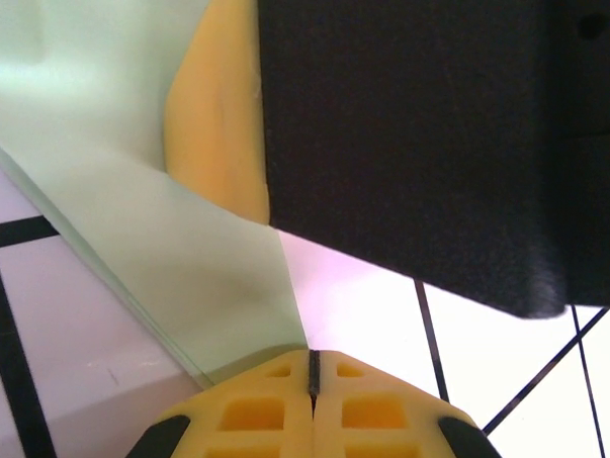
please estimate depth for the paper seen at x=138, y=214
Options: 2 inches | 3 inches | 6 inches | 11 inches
3 inches
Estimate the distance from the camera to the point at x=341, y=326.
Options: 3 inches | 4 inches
4 inches
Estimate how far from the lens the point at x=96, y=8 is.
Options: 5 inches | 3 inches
3 inches
